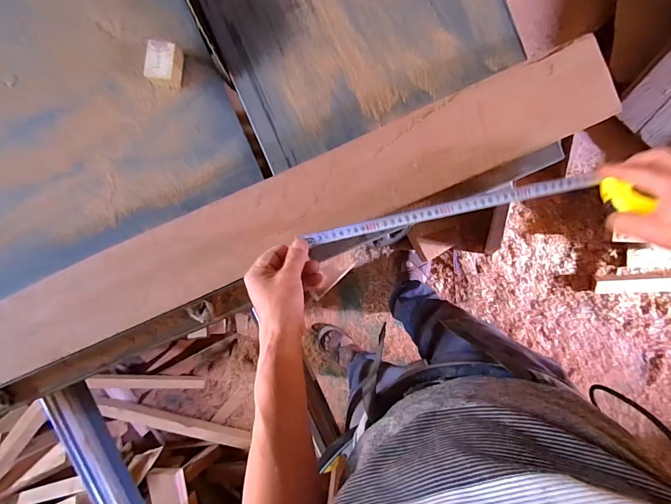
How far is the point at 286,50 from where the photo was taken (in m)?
0.562

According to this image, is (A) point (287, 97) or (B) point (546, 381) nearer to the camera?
(B) point (546, 381)

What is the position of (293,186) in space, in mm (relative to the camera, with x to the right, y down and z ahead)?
(-59, -90, 525)

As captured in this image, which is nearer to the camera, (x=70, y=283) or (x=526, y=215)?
(x=70, y=283)

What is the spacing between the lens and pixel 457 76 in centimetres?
54.7

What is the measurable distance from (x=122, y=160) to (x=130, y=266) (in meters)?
0.171

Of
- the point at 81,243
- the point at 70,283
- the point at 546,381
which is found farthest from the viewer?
the point at 81,243

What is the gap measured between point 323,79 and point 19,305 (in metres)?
0.541

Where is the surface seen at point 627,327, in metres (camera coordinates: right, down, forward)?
(0.960, 0.252, 1.192)

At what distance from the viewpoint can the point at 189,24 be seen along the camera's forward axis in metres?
0.566

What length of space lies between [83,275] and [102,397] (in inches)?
33.95

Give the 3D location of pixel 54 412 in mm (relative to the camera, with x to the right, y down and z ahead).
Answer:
(-496, 284, 639)

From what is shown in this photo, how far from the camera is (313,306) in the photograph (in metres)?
1.262

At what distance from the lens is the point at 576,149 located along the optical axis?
1098mm

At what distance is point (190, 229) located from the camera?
53.1 cm

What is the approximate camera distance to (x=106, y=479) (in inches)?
26.24

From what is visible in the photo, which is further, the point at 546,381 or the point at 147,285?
the point at 147,285

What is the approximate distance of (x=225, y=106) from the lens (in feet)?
1.869

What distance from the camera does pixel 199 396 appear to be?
52.03 inches

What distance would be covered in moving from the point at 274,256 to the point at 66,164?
1.225 ft

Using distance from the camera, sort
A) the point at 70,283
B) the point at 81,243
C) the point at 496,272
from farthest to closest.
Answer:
the point at 496,272 > the point at 81,243 > the point at 70,283

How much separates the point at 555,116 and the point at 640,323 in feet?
3.524

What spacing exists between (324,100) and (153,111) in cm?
26.1
